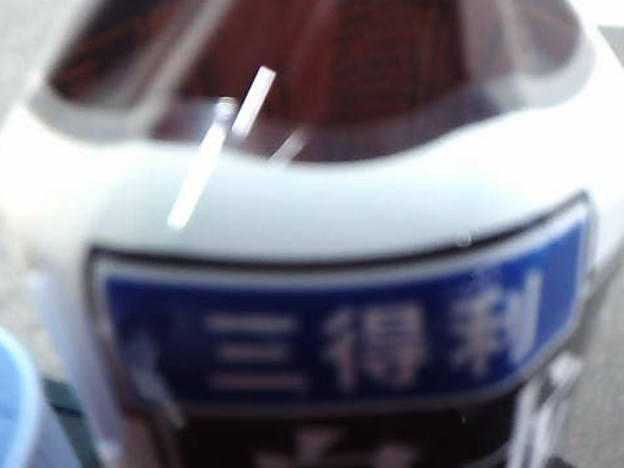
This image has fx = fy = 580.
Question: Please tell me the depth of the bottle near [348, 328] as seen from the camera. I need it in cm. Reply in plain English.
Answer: The camera sees the bottle near [348, 328] at a depth of 8.7 cm.

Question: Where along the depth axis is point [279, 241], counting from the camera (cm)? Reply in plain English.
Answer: The image puts point [279, 241] at a depth of 12.4 cm.

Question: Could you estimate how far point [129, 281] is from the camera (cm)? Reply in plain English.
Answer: The image puts point [129, 281] at a depth of 12.3 cm.

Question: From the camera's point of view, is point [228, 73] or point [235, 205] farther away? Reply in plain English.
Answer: Comparing point [228, 73] and point [235, 205], the more distant object is point [228, 73].

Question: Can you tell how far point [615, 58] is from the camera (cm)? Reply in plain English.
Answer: The distance from the camera to point [615, 58] is 44.9 cm.

